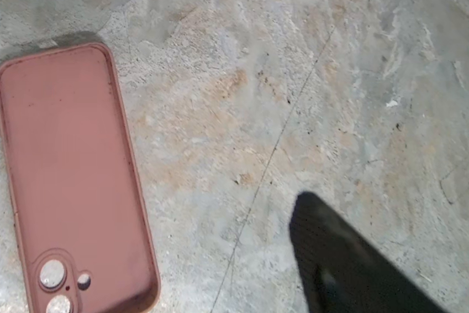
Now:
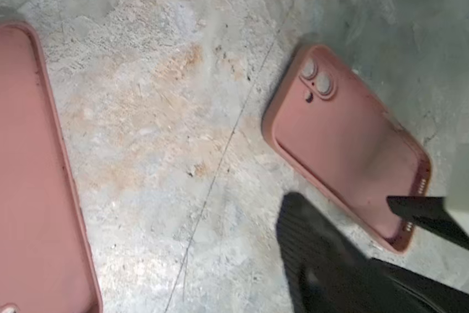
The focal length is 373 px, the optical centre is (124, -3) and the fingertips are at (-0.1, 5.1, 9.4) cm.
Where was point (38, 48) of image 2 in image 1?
[112, 64]
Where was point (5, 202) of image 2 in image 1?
[85, 186]
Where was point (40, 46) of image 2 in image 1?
[113, 63]
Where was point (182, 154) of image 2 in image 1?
[228, 163]
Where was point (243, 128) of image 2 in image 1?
[284, 146]
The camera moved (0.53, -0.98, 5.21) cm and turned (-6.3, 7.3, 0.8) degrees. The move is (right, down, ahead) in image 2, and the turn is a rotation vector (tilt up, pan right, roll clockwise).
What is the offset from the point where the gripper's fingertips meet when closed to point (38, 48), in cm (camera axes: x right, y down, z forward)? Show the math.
Same point in image 1: (112, 64)
Lens distortion: small
Corrected for the turn = (112, 64) rotated by (6.3, -7.3, -0.8) degrees = (65, 23)
Parallax in x = 65 - 38 = 27 px
Pixels from centre = 65 - 124 = -59 px
Depth = (focal length * move right - pixels from centre * move ahead) / parallax = (373 * 0.53 - (-59) * 5.21) / 27 = (197.69 - (-307.39)) / 27 = 505.08 / 27 = 18.7 cm
Right of the camera ≈ -4.3 cm
Down from the camera ≈ 2.4 cm
From the fingertips = (right, down, depth) - fingertips = (-4.3, 2.4, 18.7) - (-0.1, 5.1, 9.4) = (-4.2, -2.7, 9.3) cm
Is that point where the fingertips would close? no
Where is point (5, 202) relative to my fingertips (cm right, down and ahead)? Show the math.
Same point in image 1: (85, 186)
Lens distortion: small
Corrected for the turn = (85, 186) rotated by (6.3, -7.3, -0.8) degrees = (41, 141)
Parallax in y = 141 - 202 = -61 px
Pixels from centre = 141 - (-3) = 144 px
Depth = (focal length * move down - pixels from centre * move ahead) / parallax = (373 * (-0.98) - 144 * 5.21) / (-61) = (-365.54 - 750.24) / (-61) = -1115.78 / (-61) = 18.3 cm
Right of the camera ≈ -5.9 cm
Down from the camera ≈ 9.3 cm
From the fingertips = (right, down, depth) - fingertips = (-5.9, 9.3, 18.3) - (-0.1, 5.1, 9.4) = (-5.8, 4.2, 8.9) cm
Is that point where the fingertips would close? no
